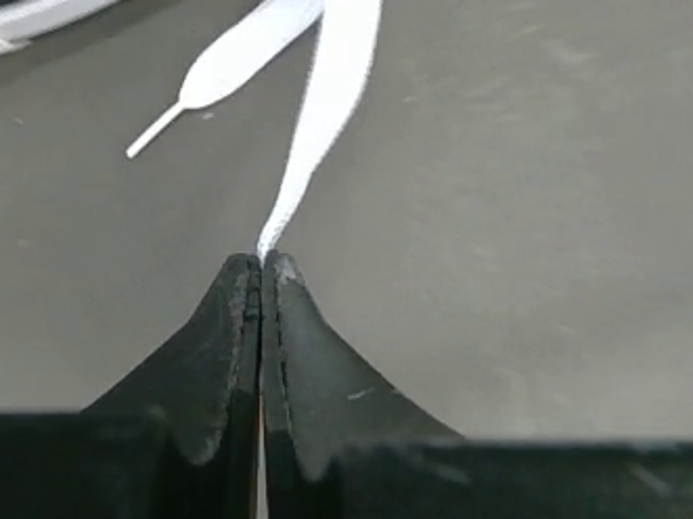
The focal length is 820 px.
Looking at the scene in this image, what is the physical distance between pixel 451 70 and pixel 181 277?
0.262 ft

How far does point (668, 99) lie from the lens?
0.186m

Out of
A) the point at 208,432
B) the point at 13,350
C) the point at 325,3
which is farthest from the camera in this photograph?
the point at 13,350

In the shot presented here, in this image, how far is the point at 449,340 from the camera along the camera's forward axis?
0.200 m

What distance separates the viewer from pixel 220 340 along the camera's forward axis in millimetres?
103

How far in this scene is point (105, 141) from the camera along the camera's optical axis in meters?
0.188

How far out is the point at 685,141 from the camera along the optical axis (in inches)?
7.43

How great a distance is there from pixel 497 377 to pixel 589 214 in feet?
0.144

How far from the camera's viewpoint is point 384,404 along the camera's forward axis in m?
0.086

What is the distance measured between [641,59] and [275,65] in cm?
8.1

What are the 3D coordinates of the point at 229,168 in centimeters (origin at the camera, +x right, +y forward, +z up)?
(-2.8, 19.0, 2.1)

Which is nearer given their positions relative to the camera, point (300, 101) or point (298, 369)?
point (298, 369)

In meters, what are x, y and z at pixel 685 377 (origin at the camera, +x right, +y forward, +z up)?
(0.078, 0.202, -0.027)

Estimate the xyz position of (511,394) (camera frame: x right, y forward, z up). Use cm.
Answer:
(3.9, 20.3, -3.1)

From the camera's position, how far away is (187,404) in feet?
0.272

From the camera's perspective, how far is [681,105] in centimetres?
18.7

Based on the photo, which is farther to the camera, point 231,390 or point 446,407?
point 446,407

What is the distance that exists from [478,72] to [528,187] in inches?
1.13

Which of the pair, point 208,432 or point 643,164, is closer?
point 208,432

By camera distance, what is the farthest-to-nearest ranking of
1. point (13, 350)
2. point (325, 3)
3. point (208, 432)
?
point (13, 350)
point (325, 3)
point (208, 432)

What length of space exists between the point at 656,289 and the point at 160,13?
131 mm

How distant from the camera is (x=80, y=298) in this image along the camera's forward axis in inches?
7.77

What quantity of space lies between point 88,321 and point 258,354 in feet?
0.366
